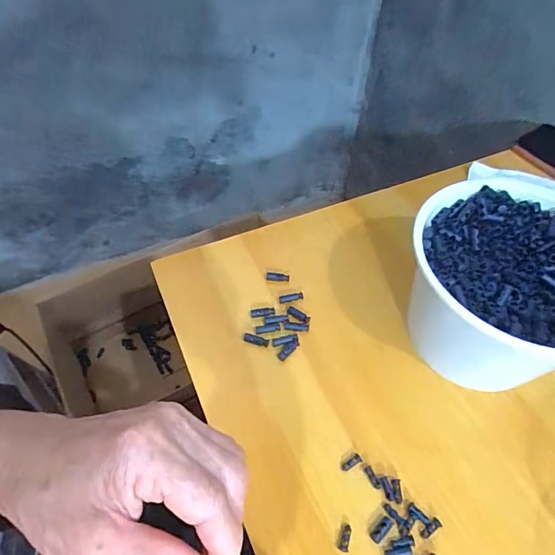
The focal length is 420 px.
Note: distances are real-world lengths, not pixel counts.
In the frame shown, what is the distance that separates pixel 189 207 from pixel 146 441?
36.73 inches

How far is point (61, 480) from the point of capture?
0.587ft

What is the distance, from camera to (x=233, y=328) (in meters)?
0.400

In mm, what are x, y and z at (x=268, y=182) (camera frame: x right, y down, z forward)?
(-23, -243, 1077)

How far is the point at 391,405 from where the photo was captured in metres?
0.358

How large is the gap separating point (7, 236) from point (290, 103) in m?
0.689

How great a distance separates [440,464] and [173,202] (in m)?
0.869

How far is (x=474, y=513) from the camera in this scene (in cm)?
31.2

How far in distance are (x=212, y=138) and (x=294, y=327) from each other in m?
0.672

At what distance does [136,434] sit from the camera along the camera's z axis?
0.181 metres

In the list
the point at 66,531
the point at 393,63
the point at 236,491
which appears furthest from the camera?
the point at 393,63

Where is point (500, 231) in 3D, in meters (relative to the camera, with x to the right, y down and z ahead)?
(0.188, -0.039, 0.356)

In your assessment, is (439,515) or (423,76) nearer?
(439,515)

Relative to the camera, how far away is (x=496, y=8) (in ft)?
2.630

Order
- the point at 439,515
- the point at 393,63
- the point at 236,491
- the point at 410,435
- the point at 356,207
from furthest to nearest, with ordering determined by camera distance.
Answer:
the point at 393,63 → the point at 356,207 → the point at 410,435 → the point at 439,515 → the point at 236,491

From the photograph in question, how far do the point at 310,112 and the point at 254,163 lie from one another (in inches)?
6.92

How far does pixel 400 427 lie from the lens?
34.7cm

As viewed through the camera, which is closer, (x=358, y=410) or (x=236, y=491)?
(x=236, y=491)

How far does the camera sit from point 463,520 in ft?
1.011

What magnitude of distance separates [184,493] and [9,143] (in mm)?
840

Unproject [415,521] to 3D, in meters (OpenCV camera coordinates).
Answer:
(0.099, 0.175, 0.303)

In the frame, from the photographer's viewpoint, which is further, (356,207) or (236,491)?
(356,207)

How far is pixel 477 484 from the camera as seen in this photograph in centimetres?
32.5
